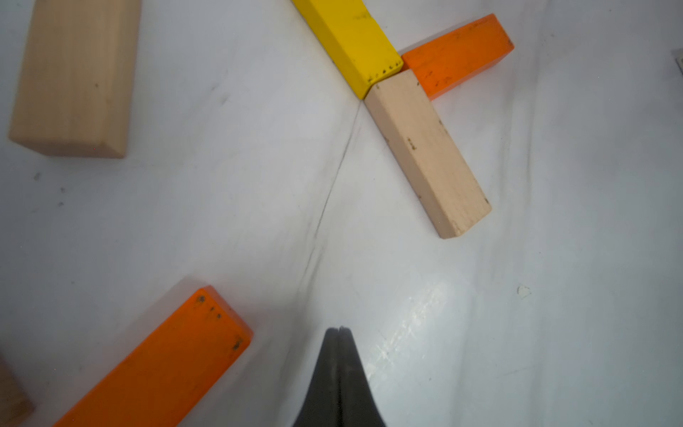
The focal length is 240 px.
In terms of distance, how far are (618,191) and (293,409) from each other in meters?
0.269

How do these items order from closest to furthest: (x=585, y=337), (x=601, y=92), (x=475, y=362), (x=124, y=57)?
(x=124, y=57) < (x=475, y=362) < (x=585, y=337) < (x=601, y=92)

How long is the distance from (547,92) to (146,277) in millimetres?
281

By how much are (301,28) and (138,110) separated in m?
0.095

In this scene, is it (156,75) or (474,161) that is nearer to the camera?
(156,75)

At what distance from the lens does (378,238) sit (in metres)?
0.128

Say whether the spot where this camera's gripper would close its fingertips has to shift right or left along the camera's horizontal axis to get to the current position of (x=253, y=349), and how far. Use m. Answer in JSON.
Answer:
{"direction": "left", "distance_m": 0.037}

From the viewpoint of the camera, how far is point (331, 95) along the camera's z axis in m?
0.137

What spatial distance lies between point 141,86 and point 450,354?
7.77 inches

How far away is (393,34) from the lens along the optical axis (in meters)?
0.157

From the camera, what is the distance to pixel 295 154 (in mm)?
125

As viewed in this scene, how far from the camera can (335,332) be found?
90mm

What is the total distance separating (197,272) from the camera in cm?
10.4

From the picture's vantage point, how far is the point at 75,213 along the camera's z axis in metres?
0.097

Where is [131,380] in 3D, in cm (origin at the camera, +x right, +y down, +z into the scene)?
(-7.0, 5.5, 8.1)

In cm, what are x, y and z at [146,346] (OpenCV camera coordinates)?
(-6.7, 4.5, 8.3)

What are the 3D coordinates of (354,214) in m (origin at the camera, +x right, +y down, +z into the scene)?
(0.009, 0.003, 0.127)

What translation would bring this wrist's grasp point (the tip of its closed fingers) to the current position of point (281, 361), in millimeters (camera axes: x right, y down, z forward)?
(-25, 13, 10)

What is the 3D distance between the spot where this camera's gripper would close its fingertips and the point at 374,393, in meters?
0.040

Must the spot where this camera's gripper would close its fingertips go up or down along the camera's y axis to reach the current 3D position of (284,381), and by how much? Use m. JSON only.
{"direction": "down", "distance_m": 0.020}

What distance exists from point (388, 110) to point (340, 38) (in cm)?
4.5

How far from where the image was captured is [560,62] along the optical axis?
0.198 meters

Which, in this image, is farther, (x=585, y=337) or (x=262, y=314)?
(x=585, y=337)

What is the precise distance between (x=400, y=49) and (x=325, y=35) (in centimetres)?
5.3

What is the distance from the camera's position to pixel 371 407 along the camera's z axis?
6.0 cm

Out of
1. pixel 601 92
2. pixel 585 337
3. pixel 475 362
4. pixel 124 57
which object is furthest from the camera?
pixel 601 92

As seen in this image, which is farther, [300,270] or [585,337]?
[585,337]
